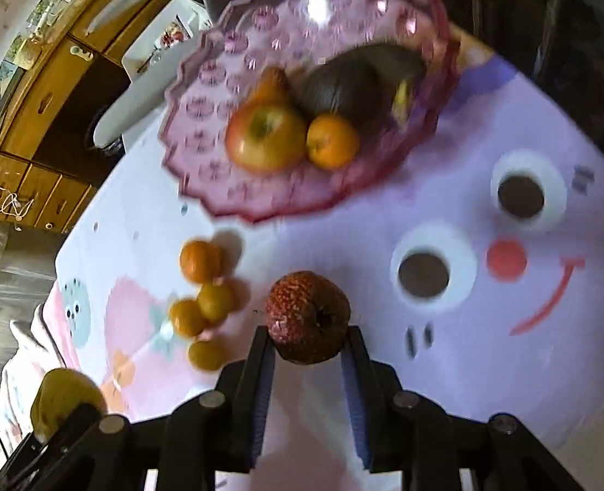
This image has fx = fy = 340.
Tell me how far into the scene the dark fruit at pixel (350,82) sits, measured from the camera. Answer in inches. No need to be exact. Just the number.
9
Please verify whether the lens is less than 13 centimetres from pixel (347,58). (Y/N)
N.
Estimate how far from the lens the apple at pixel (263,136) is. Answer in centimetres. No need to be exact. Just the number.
24
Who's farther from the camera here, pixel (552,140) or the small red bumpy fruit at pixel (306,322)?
pixel (552,140)
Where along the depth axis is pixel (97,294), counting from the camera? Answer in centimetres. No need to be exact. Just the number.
42
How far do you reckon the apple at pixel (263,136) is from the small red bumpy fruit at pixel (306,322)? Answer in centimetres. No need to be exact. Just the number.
17
